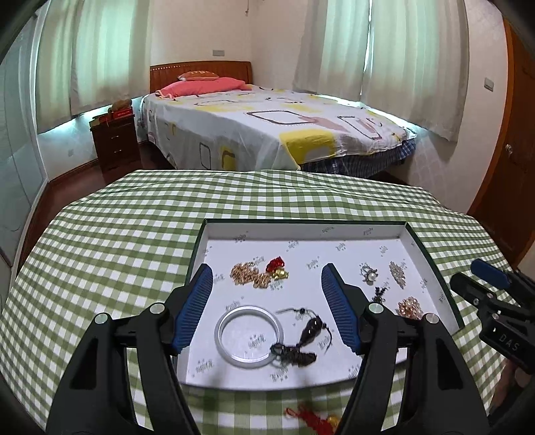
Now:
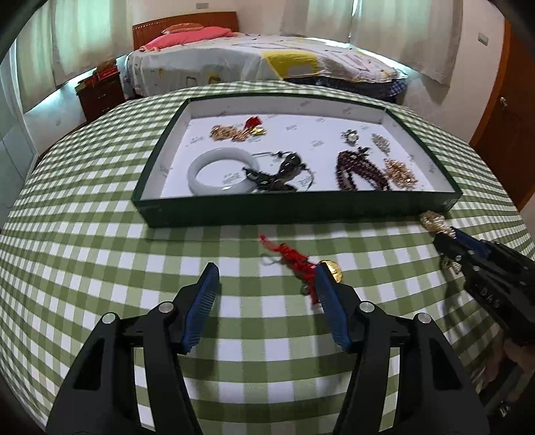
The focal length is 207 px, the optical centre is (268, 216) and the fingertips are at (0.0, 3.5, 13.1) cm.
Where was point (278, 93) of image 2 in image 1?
[301, 220]
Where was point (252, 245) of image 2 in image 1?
[277, 406]
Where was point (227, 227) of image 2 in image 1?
[255, 392]
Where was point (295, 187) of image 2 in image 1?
[316, 354]
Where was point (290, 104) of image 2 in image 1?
[313, 230]
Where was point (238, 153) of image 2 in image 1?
[262, 313]
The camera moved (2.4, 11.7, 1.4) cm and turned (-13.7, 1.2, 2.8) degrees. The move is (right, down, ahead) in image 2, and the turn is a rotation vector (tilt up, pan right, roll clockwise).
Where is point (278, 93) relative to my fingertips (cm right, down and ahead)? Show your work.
Match in image 1: (301, 220)
Lens distortion: too large to triangulate
Estimated depth ≈ 26.7 cm
Right of the camera ≈ 1.5 cm
Down from the camera ≈ -18.1 cm
Offset = (right, down, depth) − fingertips = (1.5, -18.1, 26.7) − (0.0, 3.5, 13.1) = (1.5, -21.6, 13.6) cm
Is that point where the fingertips would close? no
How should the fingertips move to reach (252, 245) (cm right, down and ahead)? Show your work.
Match in image 1: (277, 406)
Lens distortion: too large to triangulate
Estimated depth ≈ 15.1 cm
Right of the camera = (x − centre x) × depth ÷ focal length = (252 − 268) × 15.1 ÷ 207 = -1.2 cm
Down from the camera = (y − centre y) × depth ÷ focal length = (245 − 216) × 15.1 ÷ 207 = 2.1 cm
Offset = (right, down, depth) − fingertips = (-1.2, 2.1, 15.1) − (0.0, 3.5, 13.1) = (-1.2, -1.4, 2.0) cm
Is that point where the fingertips would close? no
